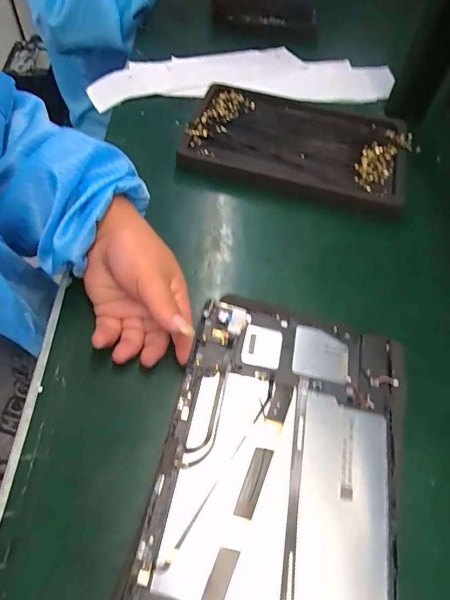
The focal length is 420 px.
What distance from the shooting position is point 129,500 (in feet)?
0.907

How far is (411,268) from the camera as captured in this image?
0.432 meters

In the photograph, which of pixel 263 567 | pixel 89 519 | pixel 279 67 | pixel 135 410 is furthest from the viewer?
pixel 279 67

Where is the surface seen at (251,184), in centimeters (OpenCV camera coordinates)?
(2.9, -12.7, 46.5)

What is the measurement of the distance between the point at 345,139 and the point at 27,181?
1.195ft

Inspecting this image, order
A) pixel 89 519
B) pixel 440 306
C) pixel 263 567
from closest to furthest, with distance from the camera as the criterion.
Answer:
pixel 263 567, pixel 89 519, pixel 440 306

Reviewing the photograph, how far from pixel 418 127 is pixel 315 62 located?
7.35 inches

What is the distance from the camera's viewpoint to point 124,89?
566 millimetres

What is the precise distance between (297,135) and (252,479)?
1.303 ft

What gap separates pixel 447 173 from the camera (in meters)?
0.498

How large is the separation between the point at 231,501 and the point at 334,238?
0.290 meters

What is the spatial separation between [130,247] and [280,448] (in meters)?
0.182

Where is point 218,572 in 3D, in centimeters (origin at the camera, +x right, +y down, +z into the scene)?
(-0.4, 15.6, 24.3)

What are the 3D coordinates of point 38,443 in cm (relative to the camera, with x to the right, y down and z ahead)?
(-13.2, 10.2, 29.9)

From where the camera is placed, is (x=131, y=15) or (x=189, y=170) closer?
(x=189, y=170)

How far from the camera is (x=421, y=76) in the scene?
151.1 centimetres

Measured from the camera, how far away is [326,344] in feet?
1.093

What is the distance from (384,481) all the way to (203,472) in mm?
119

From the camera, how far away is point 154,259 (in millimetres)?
326

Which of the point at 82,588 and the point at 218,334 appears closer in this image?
the point at 82,588

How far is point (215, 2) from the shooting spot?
2.311ft

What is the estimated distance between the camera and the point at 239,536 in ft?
0.830
